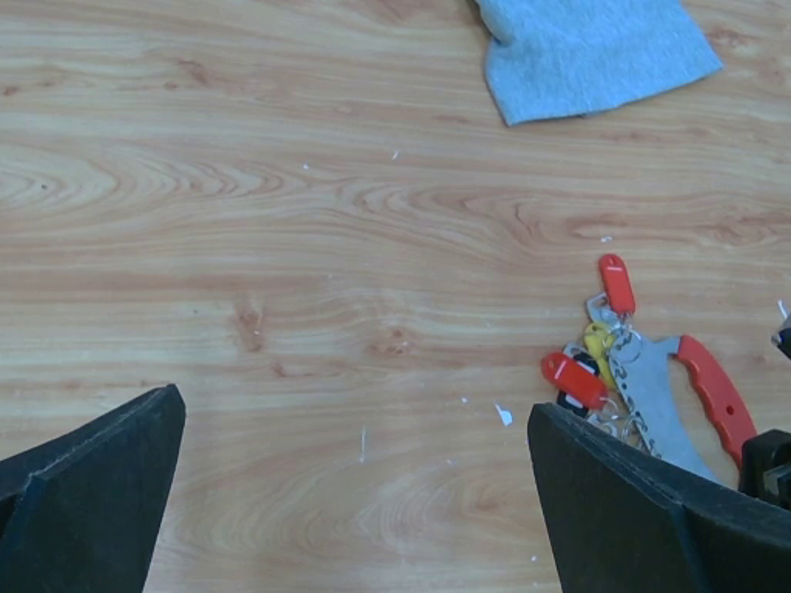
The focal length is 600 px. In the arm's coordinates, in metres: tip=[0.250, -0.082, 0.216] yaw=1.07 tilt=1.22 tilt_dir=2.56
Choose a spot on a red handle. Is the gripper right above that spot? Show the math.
Red handle: pixel (723, 405)
Going straight down, the gripper lands at: (278, 484)
Gap right in the picture: about 0.300 m
Gap up in the picture: about 0.064 m
Picture right, in the arm's axes = (cos(yaw), sin(yaw)) = (cos(1.07), sin(1.07)) = (0.480, 0.877)
Picture up, in the arm's axes = (-sin(yaw), cos(yaw)) = (-0.877, 0.480)
Move = gap right * picture right + gap up * picture up = 0.300 * (0.480, 0.877) + 0.064 * (-0.877, 0.480) = (0.088, 0.294) m
New position = tip + move = (0.250, -0.082) + (0.088, 0.294) = (0.338, 0.212) m
Distance to move = sqrt(0.088^2 + 0.294^2) = 0.307 m
Lined up (within 0.02 m)? 0.307 >= 0.02, so no
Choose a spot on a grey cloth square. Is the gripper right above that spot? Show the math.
Grey cloth square: pixel (597, 36)
Going straight down, the gripper lands at: (278, 484)
Gap right in the picture: about 0.220 m
Gap up in the picture: about 0.344 m
Picture right, in the arm's axes = (cos(yaw), sin(yaw)) = (cos(1.07), sin(1.07)) = (0.480, 0.877)
Picture up, in the arm's axes = (-sin(yaw), cos(yaw)) = (-0.877, 0.480)
Move = gap right * picture right + gap up * picture up = 0.220 * (0.480, 0.877) + 0.344 * (-0.877, 0.480) = (-0.196, 0.358) m
New position = tip + move = (0.250, -0.082) + (-0.196, 0.358) = (0.054, 0.276) m
Distance to move = sqrt((-0.196)^2 + 0.358^2) = 0.408 m
Lined up (within 0.02 m)? 0.408 >= 0.02, so no
